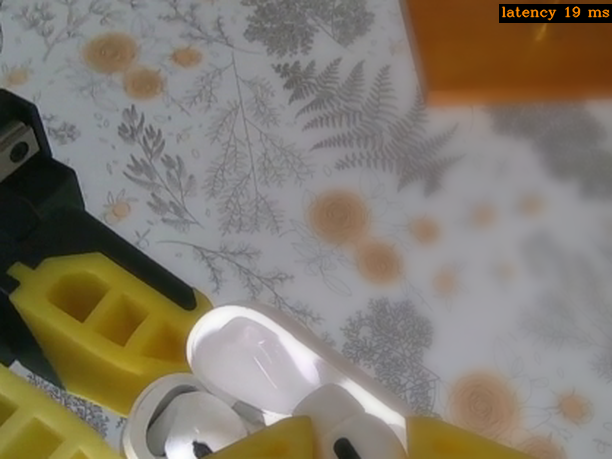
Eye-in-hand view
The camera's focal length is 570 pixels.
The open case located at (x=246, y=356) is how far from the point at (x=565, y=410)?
~26.9 cm
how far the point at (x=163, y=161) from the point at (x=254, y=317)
~29.6 cm
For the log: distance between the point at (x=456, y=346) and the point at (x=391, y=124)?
~16.7 cm
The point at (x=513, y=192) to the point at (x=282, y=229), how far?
~16.2 cm
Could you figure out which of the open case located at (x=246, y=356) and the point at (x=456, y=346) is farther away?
the point at (x=456, y=346)
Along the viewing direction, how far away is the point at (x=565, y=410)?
~31.9 cm
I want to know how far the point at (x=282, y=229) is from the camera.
~37.1 cm
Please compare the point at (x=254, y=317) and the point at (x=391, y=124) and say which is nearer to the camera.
the point at (x=254, y=317)
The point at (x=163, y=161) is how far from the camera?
~39.3 cm
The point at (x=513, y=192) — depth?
~38.8 cm
